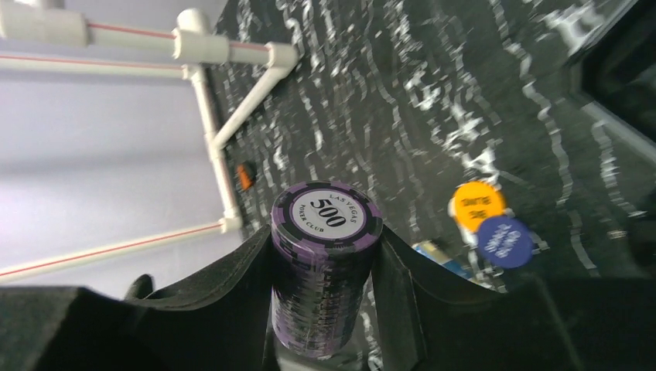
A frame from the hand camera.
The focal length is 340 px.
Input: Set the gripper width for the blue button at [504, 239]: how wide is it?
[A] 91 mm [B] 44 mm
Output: [B]
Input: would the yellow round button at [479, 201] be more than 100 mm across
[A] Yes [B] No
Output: [B]
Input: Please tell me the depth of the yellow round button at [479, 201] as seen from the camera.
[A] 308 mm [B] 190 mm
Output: [A]
